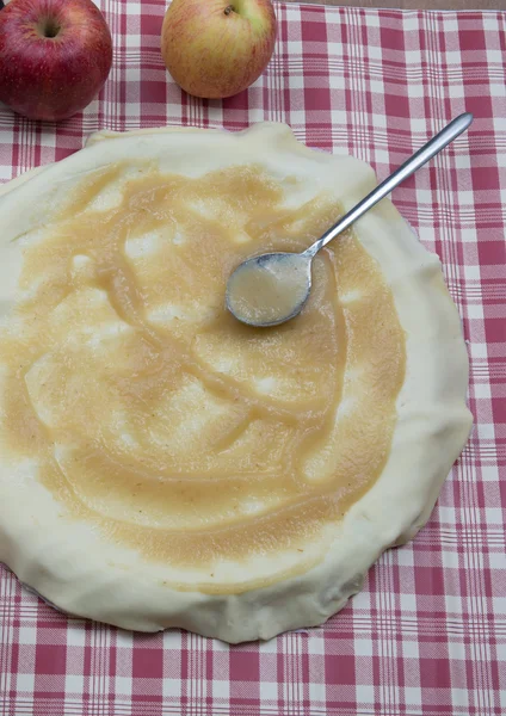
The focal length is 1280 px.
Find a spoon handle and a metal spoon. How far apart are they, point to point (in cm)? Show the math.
Spoon handle: pixel (395, 179), depth ≈ 81.3 cm
Metal spoon: pixel (292, 272), depth ≈ 79.0 cm
Difference in the image plane ≈ 8.9 cm
Depth difference = 81.3 - 79.0 = 2.3 cm
Total distance = √(difference in the image plane² + depth difference²) = √(8.9² + 2.3²) = 9.2 cm
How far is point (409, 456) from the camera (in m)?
0.78
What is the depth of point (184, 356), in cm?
77.6
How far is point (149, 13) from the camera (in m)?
0.86
